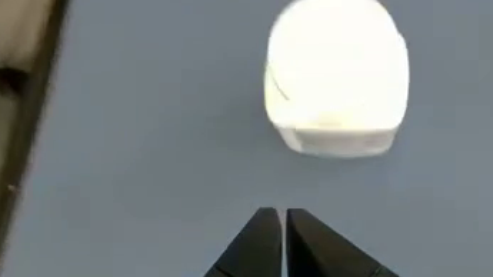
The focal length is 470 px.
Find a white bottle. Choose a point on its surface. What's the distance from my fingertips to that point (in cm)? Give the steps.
Where the fingertips would meet: pixel (293, 233), depth ≈ 10.9 cm
White bottle: pixel (337, 70), depth ≈ 13.8 cm
Forward = object depth - fingertip depth = 13.8 - 10.9 = 2.9 cm
Right of the fingertips ≈ 1.6 cm
Down from the fingertips ≈ -4.3 cm
Distance = √(forward² + right² + down²) = √(2.9² + 1.6² + (-4.3)²) = 5.4 cm
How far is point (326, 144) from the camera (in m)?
0.180
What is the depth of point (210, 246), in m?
0.213
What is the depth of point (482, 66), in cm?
20.5
